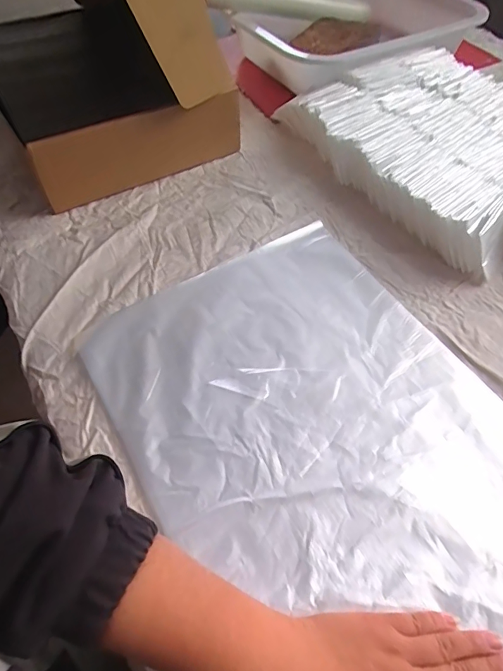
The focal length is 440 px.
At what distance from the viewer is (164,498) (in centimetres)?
34.7

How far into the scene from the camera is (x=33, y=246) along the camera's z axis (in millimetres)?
501

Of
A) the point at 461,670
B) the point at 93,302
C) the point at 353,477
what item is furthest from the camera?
the point at 93,302

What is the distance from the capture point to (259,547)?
0.33 m

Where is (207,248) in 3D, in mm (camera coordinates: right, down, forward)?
(-49, -98, 495)

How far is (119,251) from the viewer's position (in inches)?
19.35

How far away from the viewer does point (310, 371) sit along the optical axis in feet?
1.33

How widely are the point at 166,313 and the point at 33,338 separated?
0.13m

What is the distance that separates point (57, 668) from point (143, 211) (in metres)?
0.44

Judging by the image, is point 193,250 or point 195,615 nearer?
point 195,615

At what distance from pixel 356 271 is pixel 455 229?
11.0 centimetres

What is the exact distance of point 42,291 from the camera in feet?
1.52

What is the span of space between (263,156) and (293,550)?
1.581ft

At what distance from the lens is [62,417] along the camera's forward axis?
1.279 feet

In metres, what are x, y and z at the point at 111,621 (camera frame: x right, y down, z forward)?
(-0.074, 0.152, 0.237)

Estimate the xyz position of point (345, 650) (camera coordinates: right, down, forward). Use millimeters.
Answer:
(57, 190, 268)

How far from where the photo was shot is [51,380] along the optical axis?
40.9cm

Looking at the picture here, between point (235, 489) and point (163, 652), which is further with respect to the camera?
point (235, 489)

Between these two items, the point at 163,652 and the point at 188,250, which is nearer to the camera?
the point at 163,652

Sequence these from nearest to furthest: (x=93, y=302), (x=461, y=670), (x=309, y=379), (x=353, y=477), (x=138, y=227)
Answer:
1. (x=461, y=670)
2. (x=353, y=477)
3. (x=309, y=379)
4. (x=93, y=302)
5. (x=138, y=227)

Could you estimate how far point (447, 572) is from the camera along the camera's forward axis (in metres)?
0.32

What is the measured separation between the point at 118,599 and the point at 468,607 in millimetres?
234

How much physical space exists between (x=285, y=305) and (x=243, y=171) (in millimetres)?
225
